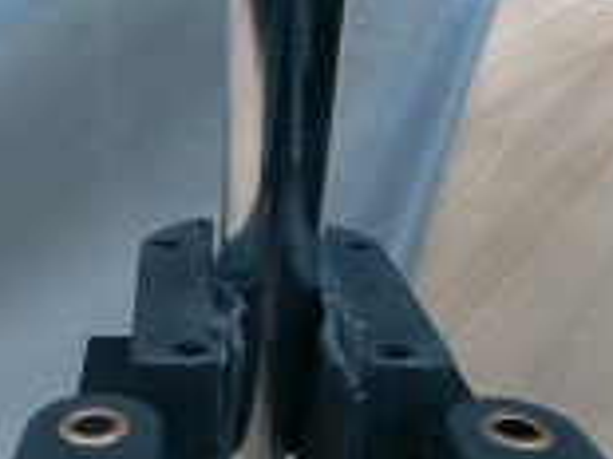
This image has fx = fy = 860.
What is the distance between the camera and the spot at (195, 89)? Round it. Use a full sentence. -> The spot at (195, 89) has a depth from the camera of 0.38 metres.
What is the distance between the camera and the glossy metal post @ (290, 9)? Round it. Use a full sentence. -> The glossy metal post @ (290, 9) has a depth from the camera of 0.07 metres.
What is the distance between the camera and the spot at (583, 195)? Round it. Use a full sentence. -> The spot at (583, 195) has a depth from the camera of 0.32 metres.
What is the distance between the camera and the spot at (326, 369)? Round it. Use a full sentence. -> The spot at (326, 369) has a depth from the camera of 0.09 metres.
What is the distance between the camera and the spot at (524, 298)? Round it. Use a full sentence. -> The spot at (524, 298) has a depth from the camera of 0.26 metres.
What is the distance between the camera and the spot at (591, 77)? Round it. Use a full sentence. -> The spot at (591, 77) has a depth from the camera of 0.42 metres.
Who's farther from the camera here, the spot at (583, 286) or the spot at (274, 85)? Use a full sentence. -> Out of the spot at (583, 286) and the spot at (274, 85), the one further from the camera is the spot at (583, 286).
